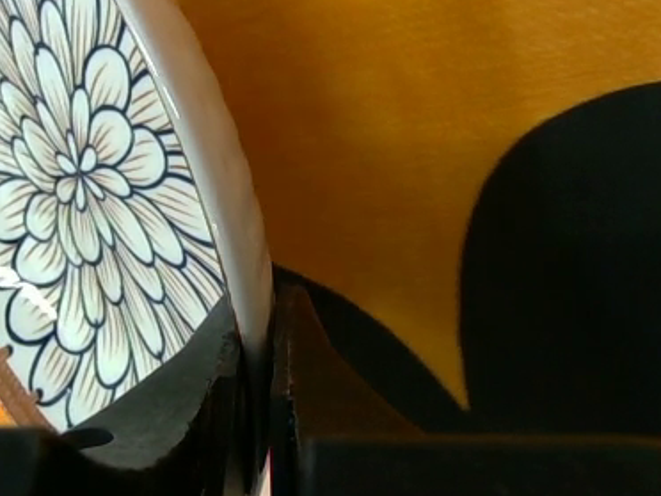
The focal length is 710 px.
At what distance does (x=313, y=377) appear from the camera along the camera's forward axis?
0.310 ft

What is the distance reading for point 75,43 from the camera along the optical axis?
16.6 cm

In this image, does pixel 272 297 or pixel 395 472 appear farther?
pixel 272 297

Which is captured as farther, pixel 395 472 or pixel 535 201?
pixel 535 201

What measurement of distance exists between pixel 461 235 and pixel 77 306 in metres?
0.13

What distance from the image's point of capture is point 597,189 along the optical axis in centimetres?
14.3

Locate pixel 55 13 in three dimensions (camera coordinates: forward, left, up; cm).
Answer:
(16.6, 6.8, 5.8)

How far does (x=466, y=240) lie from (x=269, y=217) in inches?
2.46

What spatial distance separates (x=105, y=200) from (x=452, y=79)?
9.7 centimetres

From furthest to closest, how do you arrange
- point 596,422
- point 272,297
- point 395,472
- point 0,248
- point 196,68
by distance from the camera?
point 0,248
point 596,422
point 272,297
point 196,68
point 395,472

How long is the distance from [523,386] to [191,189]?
0.09 m

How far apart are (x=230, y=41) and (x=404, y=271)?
81 millimetres

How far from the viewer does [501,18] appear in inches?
5.69

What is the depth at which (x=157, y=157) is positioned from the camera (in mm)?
161

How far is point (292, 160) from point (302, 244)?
0.02 m

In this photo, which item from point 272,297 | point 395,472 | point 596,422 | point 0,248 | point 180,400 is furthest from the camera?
point 0,248

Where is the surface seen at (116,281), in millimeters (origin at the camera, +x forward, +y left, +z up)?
(203, 63, -10)

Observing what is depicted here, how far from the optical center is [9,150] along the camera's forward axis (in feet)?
0.72

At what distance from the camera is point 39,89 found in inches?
7.46

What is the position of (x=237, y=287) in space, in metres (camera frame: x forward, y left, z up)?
(0.114, 0.015, -0.006)

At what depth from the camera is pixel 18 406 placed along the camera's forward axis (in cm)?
24.0

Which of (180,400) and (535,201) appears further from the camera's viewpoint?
(535,201)

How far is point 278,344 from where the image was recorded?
0.360ft
